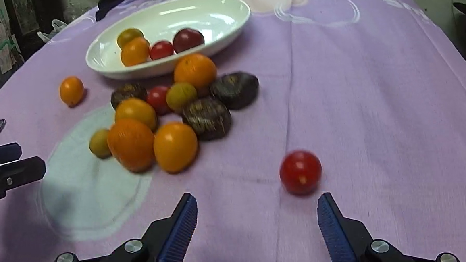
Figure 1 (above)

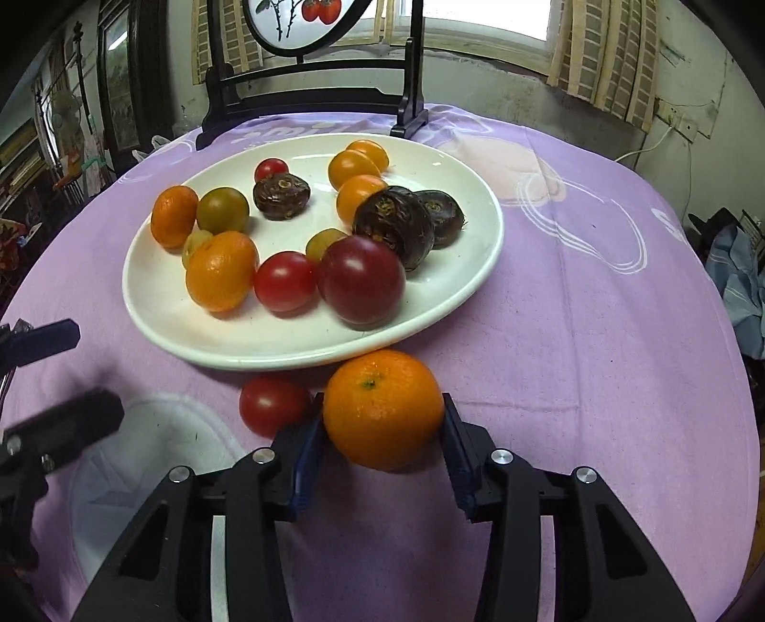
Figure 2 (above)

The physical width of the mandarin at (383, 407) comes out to 4.2 cm.
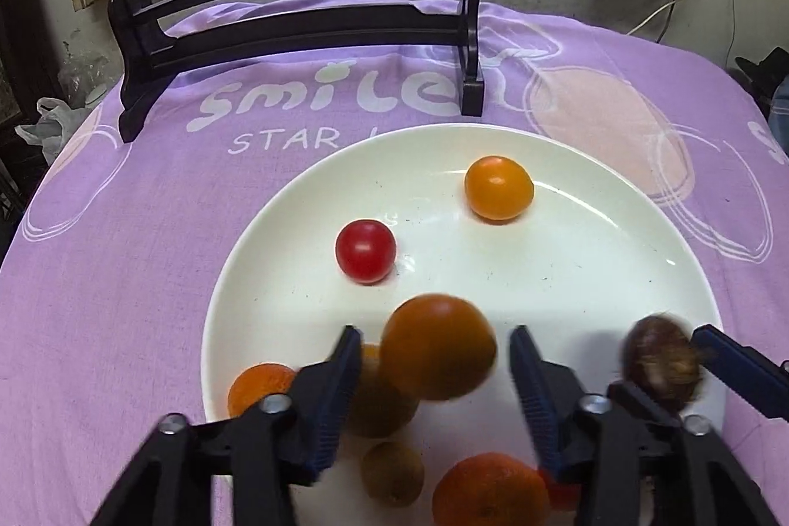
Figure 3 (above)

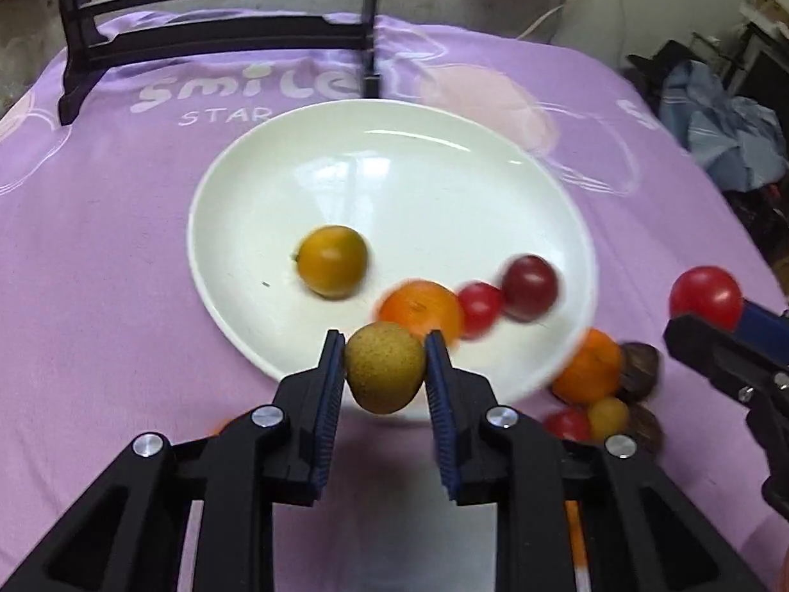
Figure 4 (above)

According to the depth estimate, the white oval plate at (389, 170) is 29.8 cm from the camera.
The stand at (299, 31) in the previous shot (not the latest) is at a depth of 27.1 cm.
